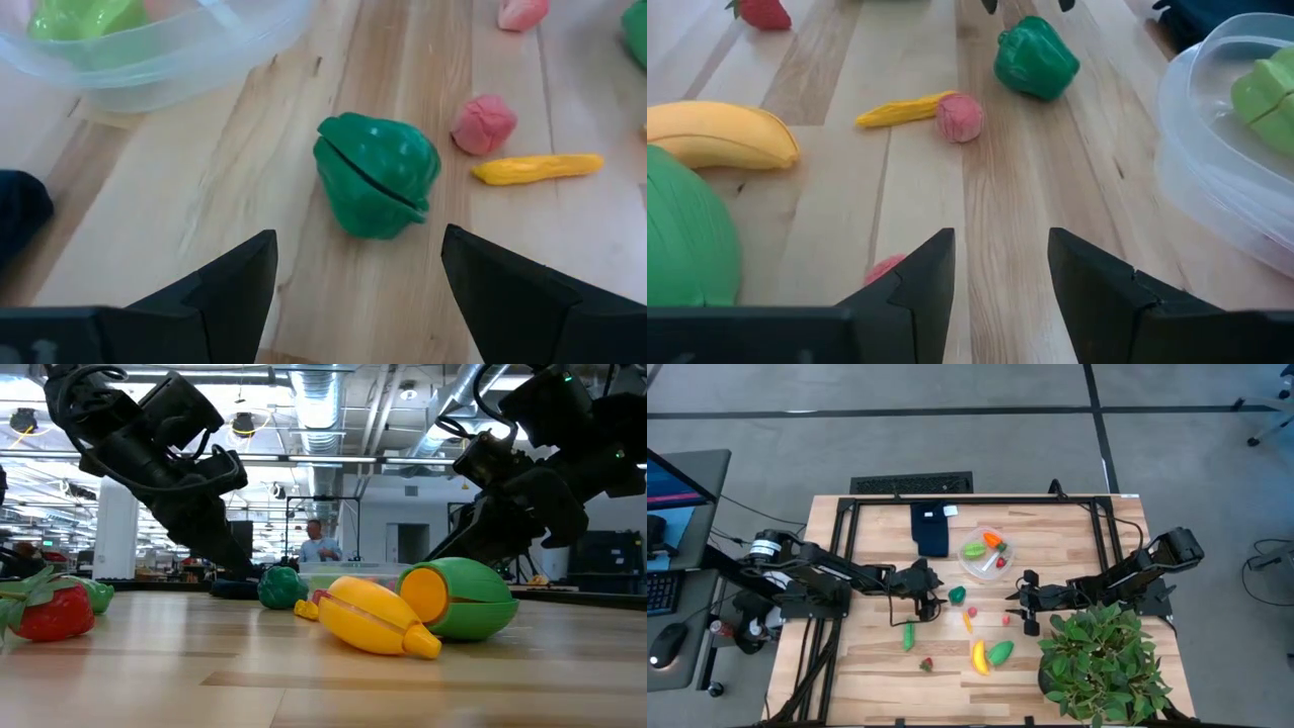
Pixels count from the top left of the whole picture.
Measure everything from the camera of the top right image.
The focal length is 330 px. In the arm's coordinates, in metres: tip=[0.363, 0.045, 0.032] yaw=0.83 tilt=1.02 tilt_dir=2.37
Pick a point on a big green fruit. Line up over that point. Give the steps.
Big green fruit: at (688, 242)
Spot straight below the gripper: (989, 293)
Gap right in the picture ≈ -0.115 m
Gap up in the picture ≈ 0.002 m
Picture right, in the arm's axes = (cos(yaw), sin(yaw)) = (cos(0.83), sin(0.83)) = (0.675, 0.738)
Picture up, in the arm's axes = (-sin(yaw), cos(yaw)) = (-0.738, 0.675)
Move = gap right × picture right + gap up × picture up = -0.115 × (0.675, 0.738) + 0.002 × (-0.738, 0.675) = (-0.079, -0.084) m
Target = tip + move = (0.363, 0.045) + (-0.079, -0.084) = (0.284, -0.039) m
Distance to move = √((-0.079)² + (-0.084)²) = 0.115 m
Already lined up (within 0.02 m)? 0.115 ≥ 0.02, so no
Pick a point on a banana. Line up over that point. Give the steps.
Banana: at (717, 135)
Spot straight below the gripper: (989, 293)
Gap right in the picture ≈ -0.137 m
Gap up in the picture ≈ 0.066 m
Picture right, in the arm's axes = (cos(yaw), sin(yaw)) = (cos(0.83), sin(0.83)) = (0.675, 0.738)
Picture up, in the arm's axes = (-sin(yaw), cos(yaw)) = (-0.738, 0.675)
Move = gap right × picture right + gap up × picture up = -0.137 × (0.675, 0.738) + 0.066 × (-0.738, 0.675) = (-0.141, -0.057) m
Target = tip + move = (0.363, 0.045) + (-0.141, -0.057) = (0.222, -0.012) m
Distance to move = √((-0.141)² + (-0.057)²) = 0.152 m
Already lined up (within 0.02 m)? 0.152 ≥ 0.02, so no
